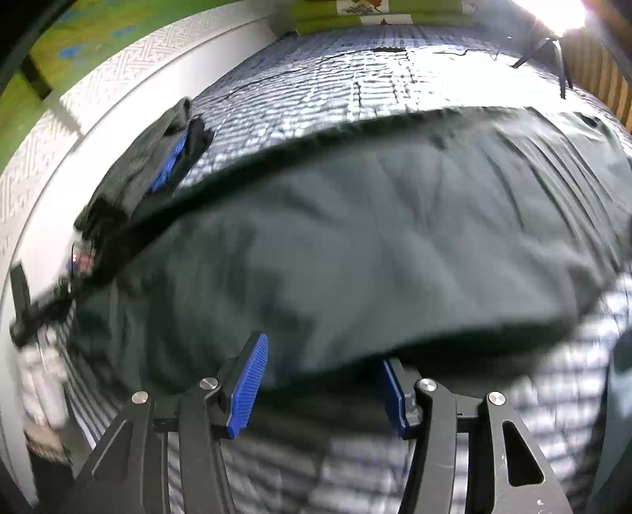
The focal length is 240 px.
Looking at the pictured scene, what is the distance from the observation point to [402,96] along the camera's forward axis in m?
0.257

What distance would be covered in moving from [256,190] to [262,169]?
2.2cm

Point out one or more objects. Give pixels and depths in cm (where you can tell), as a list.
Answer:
- dark pants [355,245]
- striped bed cover [316,98]: 31.5 cm

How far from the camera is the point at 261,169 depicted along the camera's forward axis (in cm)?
20.6

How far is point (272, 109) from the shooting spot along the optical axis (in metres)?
0.343

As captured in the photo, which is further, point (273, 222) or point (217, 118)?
point (217, 118)

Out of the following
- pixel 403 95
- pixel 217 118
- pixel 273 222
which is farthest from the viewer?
pixel 217 118

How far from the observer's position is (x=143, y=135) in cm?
23.7

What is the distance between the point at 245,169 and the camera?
8.12 inches

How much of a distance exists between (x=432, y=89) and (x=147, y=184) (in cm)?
40.9

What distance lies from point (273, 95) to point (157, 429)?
0.512 meters

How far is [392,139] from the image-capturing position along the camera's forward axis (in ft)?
0.633

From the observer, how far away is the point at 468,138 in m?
0.178

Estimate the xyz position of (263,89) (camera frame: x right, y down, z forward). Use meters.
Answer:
(-0.117, -0.405, 0.421)

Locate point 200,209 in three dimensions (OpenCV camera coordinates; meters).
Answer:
(-0.115, -0.062, 0.217)

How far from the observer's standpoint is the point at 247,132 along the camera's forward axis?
1.066ft

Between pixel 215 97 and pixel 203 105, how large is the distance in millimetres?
44

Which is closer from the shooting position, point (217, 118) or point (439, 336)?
point (439, 336)
